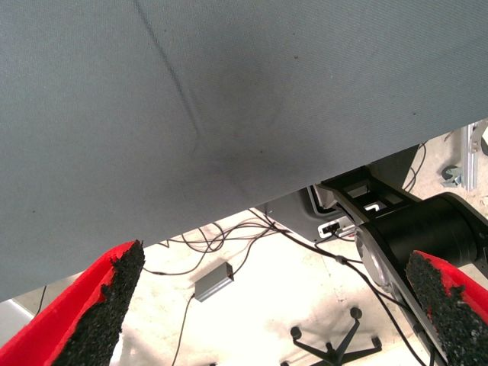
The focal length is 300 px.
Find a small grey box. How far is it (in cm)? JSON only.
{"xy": [214, 281], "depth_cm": 143.6}
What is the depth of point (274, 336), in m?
1.832
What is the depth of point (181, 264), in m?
1.430
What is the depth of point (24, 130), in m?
0.171
